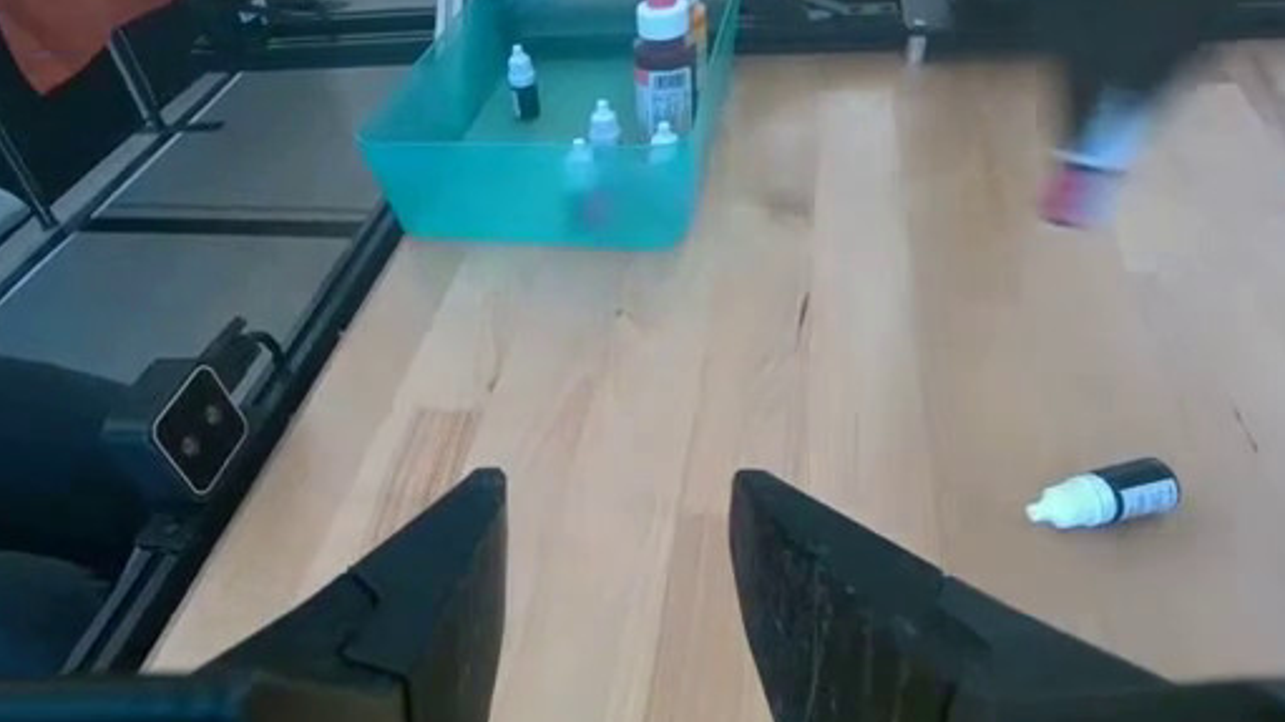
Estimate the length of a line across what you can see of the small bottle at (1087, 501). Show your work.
Actual size ≈ 4.9 cm
Edge pixels: (1030, 516), (1176, 479)
Apparent size = √((1176 - 1030)² + (516 - 479)²) = 151 px
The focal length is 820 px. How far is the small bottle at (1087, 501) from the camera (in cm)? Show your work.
Distance from the camera = focal length × actual size / apparent size = 820 × 4.9 / 151 = 26.6 cm
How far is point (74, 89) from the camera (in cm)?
233.0
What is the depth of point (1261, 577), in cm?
26.7
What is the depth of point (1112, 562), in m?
0.277
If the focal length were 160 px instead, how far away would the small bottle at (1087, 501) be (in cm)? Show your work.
Distance from the camera = focal length × actual size / apparent size = 160 × 4.9 / 151 = 5.2 cm
